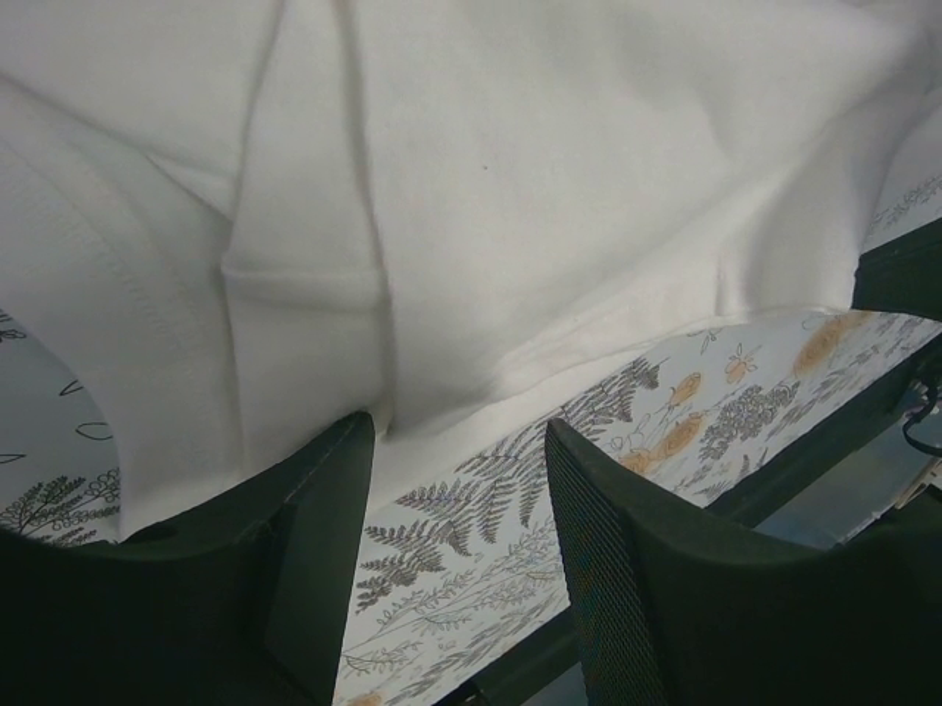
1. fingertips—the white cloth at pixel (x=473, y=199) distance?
About 5.9 centimeters.
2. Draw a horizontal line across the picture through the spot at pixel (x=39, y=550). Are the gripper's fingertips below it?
No.
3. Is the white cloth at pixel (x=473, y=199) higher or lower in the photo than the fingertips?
Higher.
